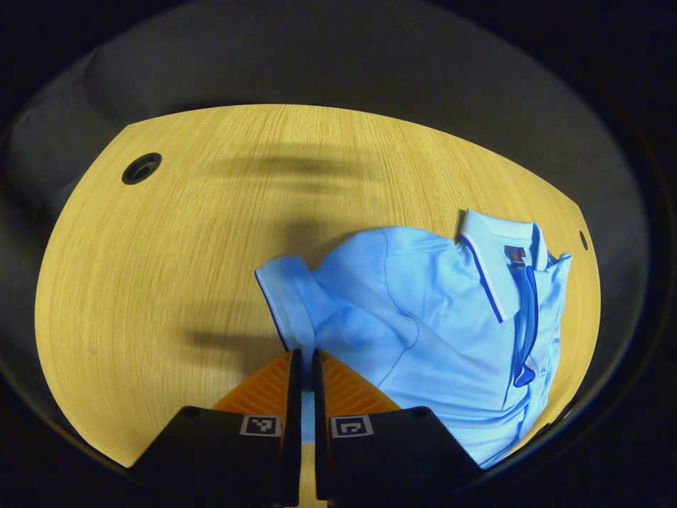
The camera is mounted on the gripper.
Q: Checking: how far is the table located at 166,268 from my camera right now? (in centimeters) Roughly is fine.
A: 14 cm.
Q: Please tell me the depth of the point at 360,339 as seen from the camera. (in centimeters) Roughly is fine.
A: 14 cm.
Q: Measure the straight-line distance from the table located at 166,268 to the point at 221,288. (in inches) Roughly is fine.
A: 2 in.
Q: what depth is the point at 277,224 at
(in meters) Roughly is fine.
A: 0.17 m.
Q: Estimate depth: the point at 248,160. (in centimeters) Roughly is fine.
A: 19 cm.
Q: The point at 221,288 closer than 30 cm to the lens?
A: Yes.
